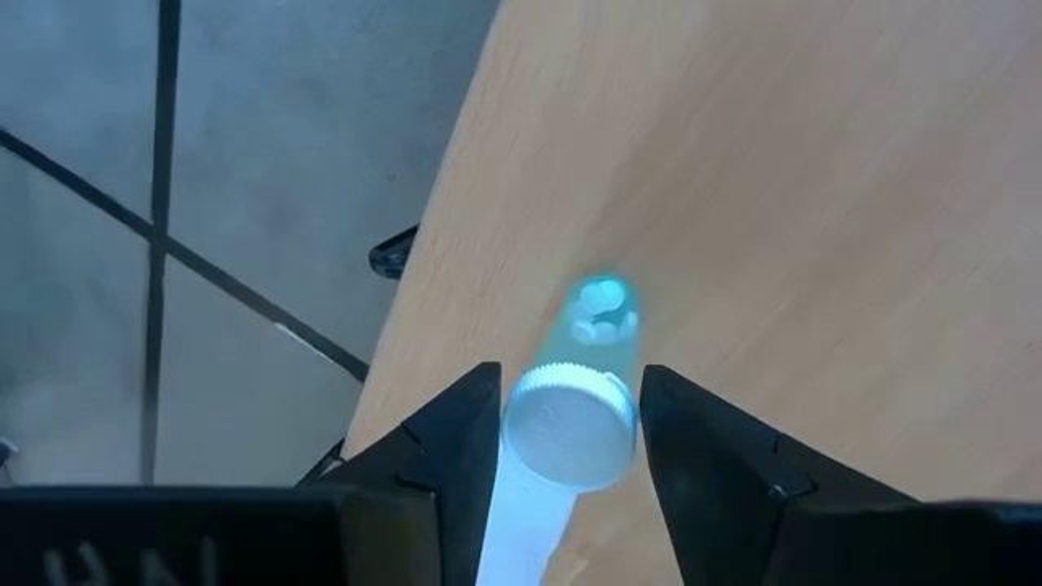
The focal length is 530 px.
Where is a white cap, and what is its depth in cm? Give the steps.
Position in the image: (570, 417)
Opposite edges: (555, 481), (587, 369)
Size in pixels = √((587 − 555)² + (481 − 369)²) = 116 px
True size ≈ 2.3 cm
Distance from the camera = focal length × true size ÷ size in pixels = 530 × 2.3 ÷ 116 = 10.5 cm
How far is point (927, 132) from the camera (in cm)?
11.2
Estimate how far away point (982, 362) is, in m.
0.125
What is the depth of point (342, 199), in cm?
138.4
